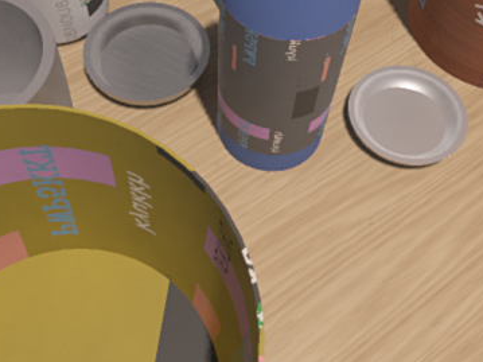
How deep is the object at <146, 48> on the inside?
0.4 inches
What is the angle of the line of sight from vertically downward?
28 deg
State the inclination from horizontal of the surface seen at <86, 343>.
0 deg
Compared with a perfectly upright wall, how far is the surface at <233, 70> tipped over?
0 deg
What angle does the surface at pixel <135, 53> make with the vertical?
90 deg
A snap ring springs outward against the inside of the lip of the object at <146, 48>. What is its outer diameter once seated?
2.2 inches
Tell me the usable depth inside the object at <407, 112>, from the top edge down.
0.3 inches
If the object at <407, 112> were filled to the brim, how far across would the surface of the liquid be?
2.0 inches
